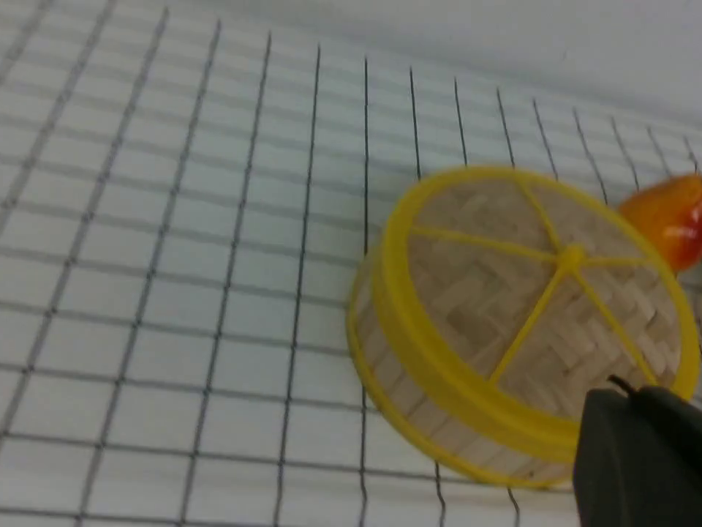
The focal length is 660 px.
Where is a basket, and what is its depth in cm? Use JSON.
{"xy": [516, 301], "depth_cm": 39.3}
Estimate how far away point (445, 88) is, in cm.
68.4
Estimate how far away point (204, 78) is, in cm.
57.3
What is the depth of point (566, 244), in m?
0.430
